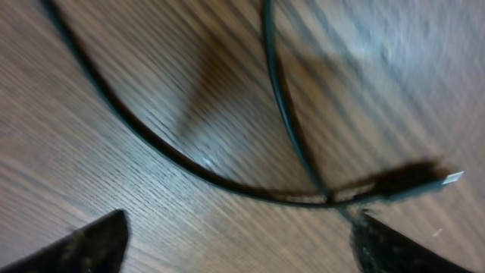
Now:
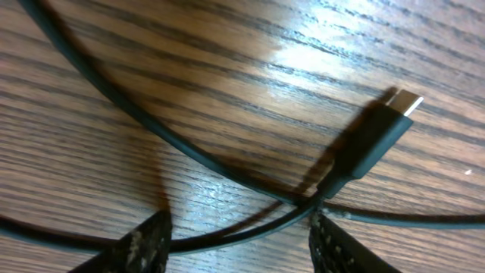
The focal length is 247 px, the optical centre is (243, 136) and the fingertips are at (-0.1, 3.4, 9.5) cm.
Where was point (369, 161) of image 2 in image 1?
[403, 195]
